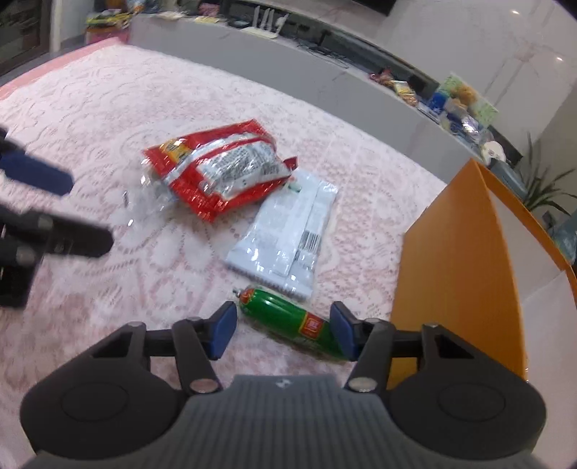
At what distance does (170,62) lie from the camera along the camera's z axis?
14.77 inches

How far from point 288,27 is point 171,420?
172.5cm

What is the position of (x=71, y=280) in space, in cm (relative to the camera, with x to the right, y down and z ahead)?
(-14.1, 2.5, 13.6)

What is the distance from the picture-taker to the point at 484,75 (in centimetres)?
98.1

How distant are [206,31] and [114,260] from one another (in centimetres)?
160.1

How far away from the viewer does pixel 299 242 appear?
20.1 centimetres

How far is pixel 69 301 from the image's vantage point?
0.13 metres

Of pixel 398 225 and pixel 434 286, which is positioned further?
pixel 398 225

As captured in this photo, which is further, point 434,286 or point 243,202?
point 243,202

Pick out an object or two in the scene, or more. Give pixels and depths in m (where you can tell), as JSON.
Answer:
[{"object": "barcode", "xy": [309, 241], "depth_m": 0.207}, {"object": "pink lace-covered tabletop", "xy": [108, 108]}]

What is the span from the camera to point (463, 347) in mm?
68

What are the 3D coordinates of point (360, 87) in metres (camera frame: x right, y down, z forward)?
(0.372, -0.776, 1.150)

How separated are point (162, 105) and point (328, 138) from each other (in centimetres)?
22.3

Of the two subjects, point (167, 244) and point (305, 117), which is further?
point (305, 117)

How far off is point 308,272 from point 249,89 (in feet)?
1.07

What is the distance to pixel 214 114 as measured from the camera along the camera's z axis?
29.7 centimetres

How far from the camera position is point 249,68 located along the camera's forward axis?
1258 mm

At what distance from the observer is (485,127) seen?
1158 mm
